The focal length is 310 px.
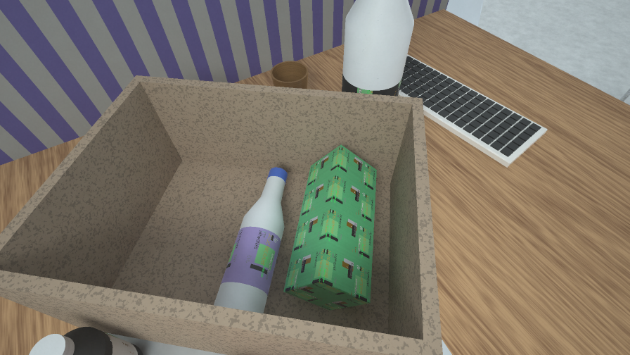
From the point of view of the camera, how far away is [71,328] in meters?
0.403

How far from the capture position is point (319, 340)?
0.769 feet

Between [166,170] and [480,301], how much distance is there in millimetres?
511

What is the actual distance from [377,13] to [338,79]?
351 mm

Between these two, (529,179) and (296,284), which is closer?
(296,284)

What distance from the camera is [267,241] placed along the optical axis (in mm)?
409

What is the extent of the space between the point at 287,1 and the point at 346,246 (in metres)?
0.539

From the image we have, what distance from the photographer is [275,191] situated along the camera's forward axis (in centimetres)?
47.0

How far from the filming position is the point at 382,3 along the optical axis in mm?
366

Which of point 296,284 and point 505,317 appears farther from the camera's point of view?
point 505,317

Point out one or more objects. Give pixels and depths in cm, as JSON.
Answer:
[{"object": "keyboard", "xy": [470, 113], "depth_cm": 61.3}, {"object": "bottle", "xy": [255, 250], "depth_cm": 39.7}, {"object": "box", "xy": [335, 233], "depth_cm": 36.9}]

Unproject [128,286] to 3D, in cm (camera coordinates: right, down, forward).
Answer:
(-25.6, 14.9, 43.2)

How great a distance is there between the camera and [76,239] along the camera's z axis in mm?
366

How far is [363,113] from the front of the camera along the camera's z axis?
0.422m

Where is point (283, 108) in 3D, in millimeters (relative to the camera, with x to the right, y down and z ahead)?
(-44, -96, 439)

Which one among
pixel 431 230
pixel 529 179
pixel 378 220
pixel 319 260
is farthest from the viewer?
pixel 529 179

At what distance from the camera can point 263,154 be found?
52.4cm

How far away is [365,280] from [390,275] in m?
0.067
